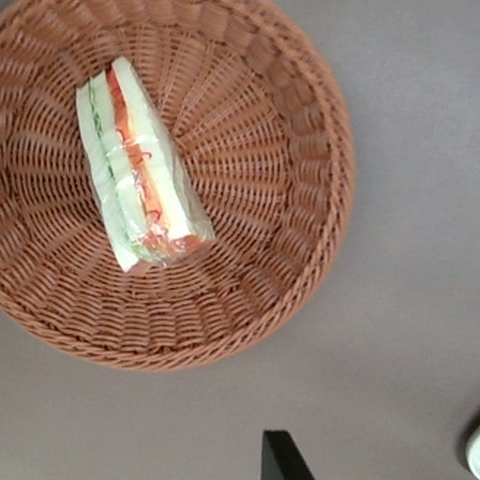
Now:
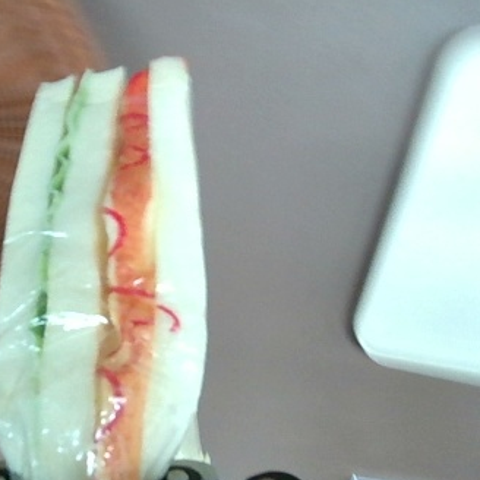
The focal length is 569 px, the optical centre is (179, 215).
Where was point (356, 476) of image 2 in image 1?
out of view
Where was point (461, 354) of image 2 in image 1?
out of view
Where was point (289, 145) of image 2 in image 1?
[469, 277]
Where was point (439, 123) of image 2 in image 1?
out of view
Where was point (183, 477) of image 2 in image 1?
on the gripper
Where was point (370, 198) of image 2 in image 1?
out of view
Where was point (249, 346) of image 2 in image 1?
[367, 436]
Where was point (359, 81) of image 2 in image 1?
out of view
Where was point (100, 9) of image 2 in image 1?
[352, 116]
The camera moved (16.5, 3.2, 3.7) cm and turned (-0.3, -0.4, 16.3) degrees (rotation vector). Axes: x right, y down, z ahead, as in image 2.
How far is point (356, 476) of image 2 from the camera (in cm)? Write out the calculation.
Same point in image 1: out of view, so can't triangulate
Depth by eye ≈ 51.7 cm
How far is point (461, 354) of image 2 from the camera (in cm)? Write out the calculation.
Same point in image 1: out of view, so can't triangulate
Depth by eye ≈ 48.2 cm
